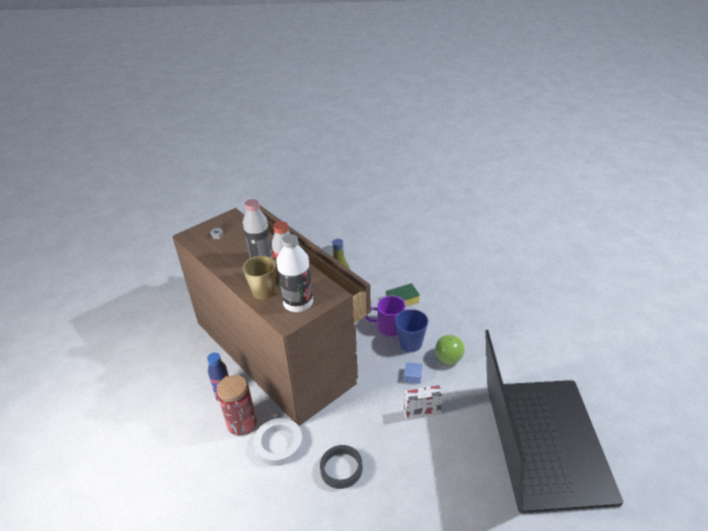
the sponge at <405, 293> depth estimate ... 1.67 meters.
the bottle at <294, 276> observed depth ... 1.18 meters.
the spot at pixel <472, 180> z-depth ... 2.20 meters.
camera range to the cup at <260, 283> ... 1.23 meters.
